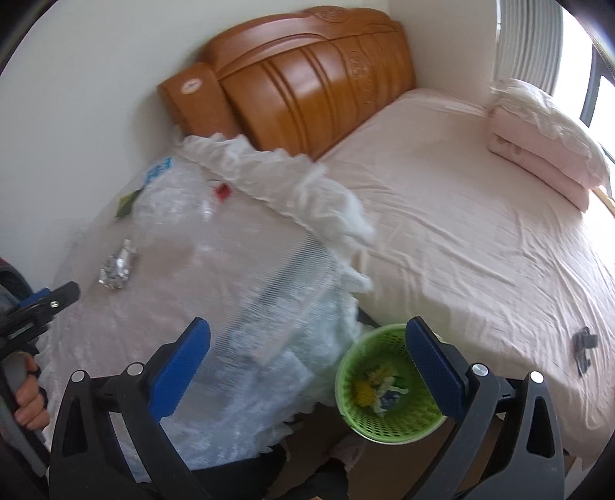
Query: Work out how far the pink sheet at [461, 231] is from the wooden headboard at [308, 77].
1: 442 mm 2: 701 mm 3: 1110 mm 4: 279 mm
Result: 2
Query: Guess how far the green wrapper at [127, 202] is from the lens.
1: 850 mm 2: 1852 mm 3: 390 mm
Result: 3
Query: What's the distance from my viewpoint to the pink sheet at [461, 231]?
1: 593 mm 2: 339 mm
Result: 1
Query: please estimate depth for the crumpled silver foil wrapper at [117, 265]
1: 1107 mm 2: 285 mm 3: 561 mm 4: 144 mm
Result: 2
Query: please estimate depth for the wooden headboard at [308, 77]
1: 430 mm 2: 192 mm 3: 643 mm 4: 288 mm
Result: 3
